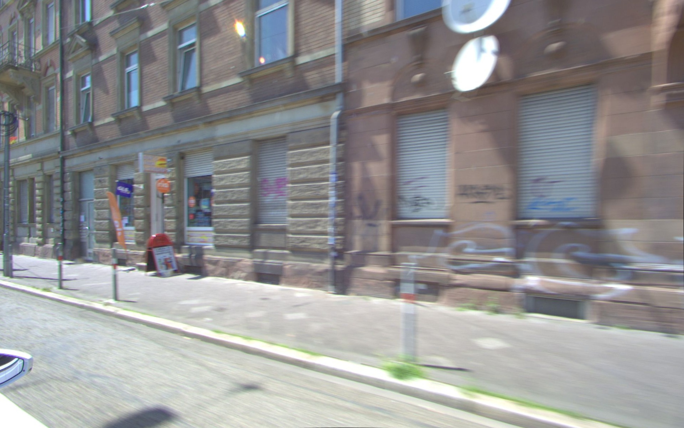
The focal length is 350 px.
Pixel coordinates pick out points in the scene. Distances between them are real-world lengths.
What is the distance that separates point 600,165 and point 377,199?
11.4 ft

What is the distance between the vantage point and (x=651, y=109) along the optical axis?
4616 millimetres

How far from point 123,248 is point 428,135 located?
10505mm

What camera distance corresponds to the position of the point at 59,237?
47.0 feet

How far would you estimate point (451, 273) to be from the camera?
588 centimetres

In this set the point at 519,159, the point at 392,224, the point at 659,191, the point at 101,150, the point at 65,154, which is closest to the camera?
the point at 659,191

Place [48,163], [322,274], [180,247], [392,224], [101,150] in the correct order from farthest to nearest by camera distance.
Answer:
1. [48,163]
2. [101,150]
3. [180,247]
4. [322,274]
5. [392,224]

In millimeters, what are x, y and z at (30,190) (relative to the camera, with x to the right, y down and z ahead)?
(-14201, -1297, 15929)

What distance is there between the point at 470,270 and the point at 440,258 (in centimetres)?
54

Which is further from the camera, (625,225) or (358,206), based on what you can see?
(358,206)

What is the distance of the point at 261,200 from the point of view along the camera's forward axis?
859 cm

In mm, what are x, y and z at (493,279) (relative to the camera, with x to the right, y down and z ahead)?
(2393, 890, 5547)

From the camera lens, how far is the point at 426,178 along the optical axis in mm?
6470

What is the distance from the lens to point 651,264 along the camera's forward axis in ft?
15.1

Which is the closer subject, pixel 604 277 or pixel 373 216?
pixel 604 277

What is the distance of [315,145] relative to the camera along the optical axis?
7.45 m

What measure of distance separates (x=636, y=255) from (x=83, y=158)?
642 inches

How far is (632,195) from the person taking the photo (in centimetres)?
472

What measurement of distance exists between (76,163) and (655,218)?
670 inches

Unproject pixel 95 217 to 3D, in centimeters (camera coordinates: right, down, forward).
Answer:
(-880, -11, 1247)

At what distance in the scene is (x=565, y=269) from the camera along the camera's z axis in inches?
201

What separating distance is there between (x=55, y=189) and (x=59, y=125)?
2.52 meters

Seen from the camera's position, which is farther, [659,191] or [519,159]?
[519,159]
